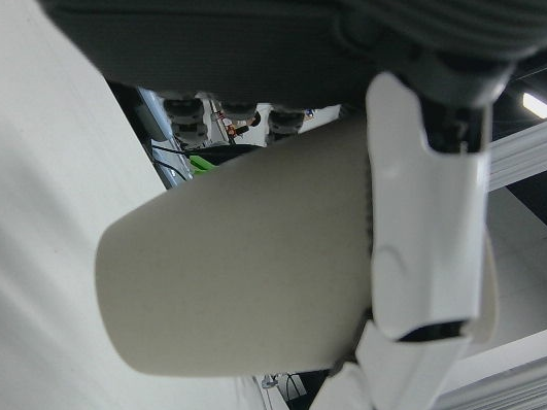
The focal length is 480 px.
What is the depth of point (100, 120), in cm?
46.4
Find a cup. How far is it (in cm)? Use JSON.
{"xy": [246, 285], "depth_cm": 11.2}
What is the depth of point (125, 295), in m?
0.127
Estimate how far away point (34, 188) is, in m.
0.287
